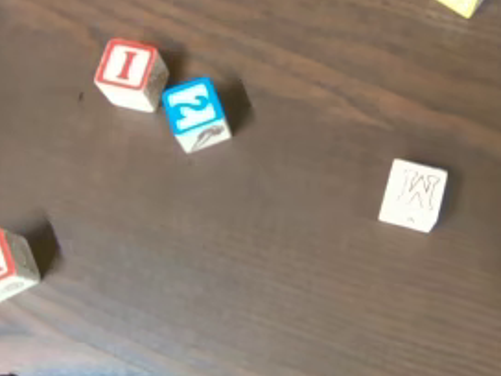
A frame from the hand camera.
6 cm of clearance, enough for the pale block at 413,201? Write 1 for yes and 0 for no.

1

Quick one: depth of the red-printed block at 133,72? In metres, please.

0.35

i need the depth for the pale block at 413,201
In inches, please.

13

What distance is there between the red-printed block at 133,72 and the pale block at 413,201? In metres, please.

0.18

